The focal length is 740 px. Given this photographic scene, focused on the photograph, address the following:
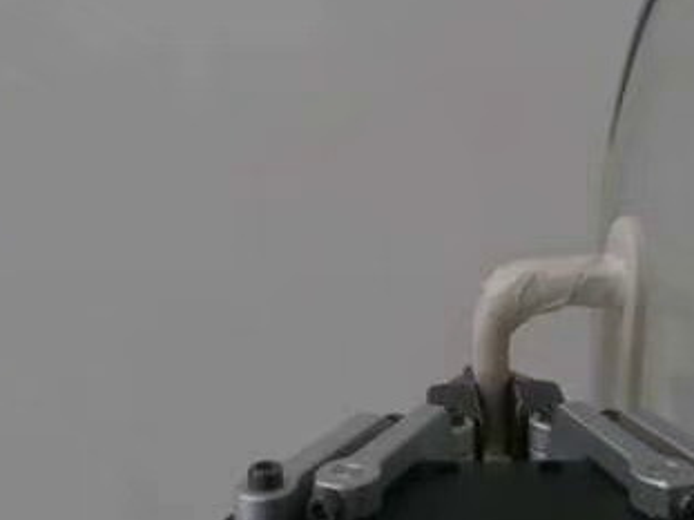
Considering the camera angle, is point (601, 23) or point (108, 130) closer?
point (601, 23)

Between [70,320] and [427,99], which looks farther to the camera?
[70,320]

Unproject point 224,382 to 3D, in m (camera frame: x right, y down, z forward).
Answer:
(-0.094, 0.096, 0.603)

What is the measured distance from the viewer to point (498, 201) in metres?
0.55

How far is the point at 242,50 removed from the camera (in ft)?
1.83

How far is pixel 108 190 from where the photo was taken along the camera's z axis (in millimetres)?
591

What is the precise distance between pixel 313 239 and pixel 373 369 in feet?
0.37

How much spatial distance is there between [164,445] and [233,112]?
0.27 meters

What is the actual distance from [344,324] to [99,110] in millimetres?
248

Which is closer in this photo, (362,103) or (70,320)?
(362,103)

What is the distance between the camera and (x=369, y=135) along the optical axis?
0.56 metres

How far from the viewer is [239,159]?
0.57 metres

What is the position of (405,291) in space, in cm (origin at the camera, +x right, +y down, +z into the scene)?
(4.6, 2.4, 57.0)

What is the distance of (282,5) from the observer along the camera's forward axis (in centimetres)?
54.9

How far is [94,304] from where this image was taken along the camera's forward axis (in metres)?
0.61

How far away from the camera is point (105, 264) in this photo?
1.973ft

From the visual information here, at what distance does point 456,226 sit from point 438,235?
0.60 inches

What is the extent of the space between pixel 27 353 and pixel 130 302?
3.67 inches

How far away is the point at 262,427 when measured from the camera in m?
0.60

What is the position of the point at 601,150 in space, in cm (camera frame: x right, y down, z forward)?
(19.2, -8.2, 53.1)

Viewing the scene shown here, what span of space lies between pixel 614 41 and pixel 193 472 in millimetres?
471
